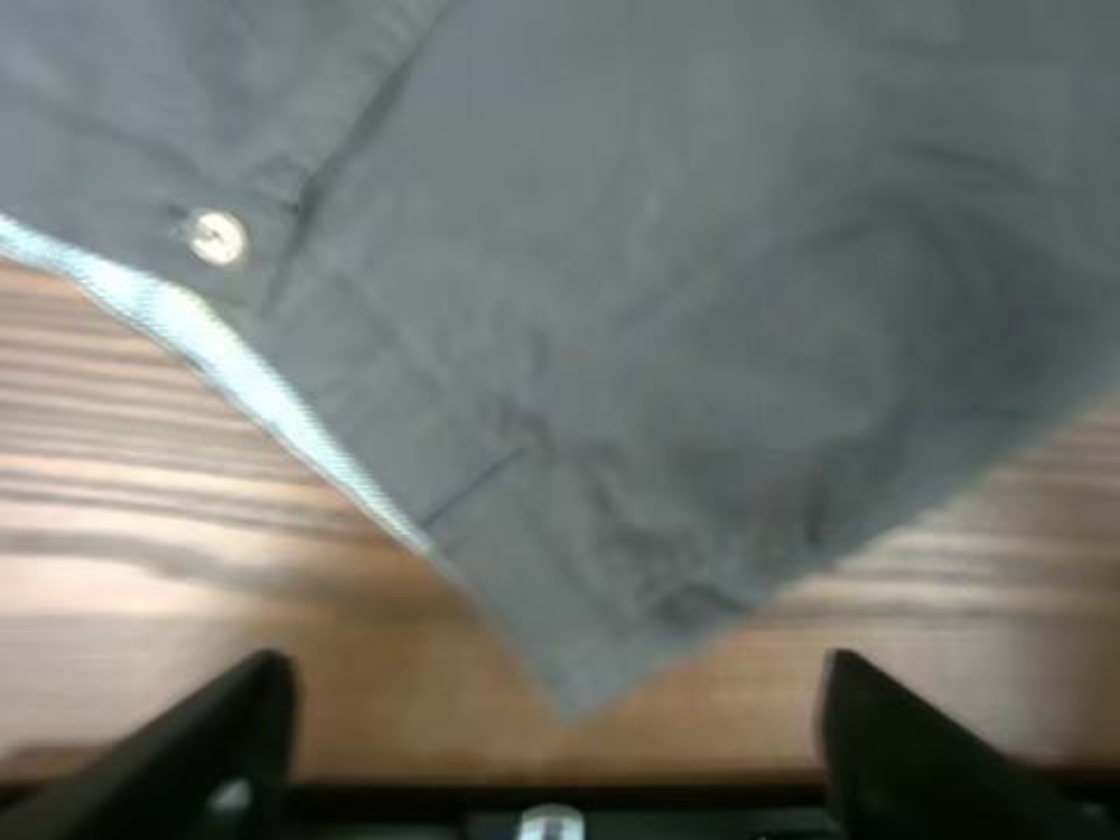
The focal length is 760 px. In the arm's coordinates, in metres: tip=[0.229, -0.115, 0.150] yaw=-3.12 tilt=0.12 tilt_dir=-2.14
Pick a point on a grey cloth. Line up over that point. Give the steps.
Grey cloth: at (708, 257)
Going straight down, the gripper lands at: (526, 345)
Offset right in the image: about 0.060 m
Offset up in the image: about 0.029 m
Image right, in the arm's axes = (cos(yaw), sin(yaw)) = (cos(-3.12), sin(-3.12)) = (-1.000, -0.022)
Image up, in the arm's axes = (-sin(yaw), cos(yaw)) = (0.022, -1.000)
Move = offset right * image right + offset up * image up = 0.060 * (-1.000, -0.022) + 0.029 * (0.022, -1.000) = (-0.059, -0.030) m
New position = tip + move = (0.229, -0.115) + (-0.059, -0.030) = (0.170, -0.145) m
Length of the move = sqrt((-0.059)^2 + (-0.030)^2) = 0.066 m
Lined up before moving (within 0.02 m)? 0.066 >= 0.02, so no
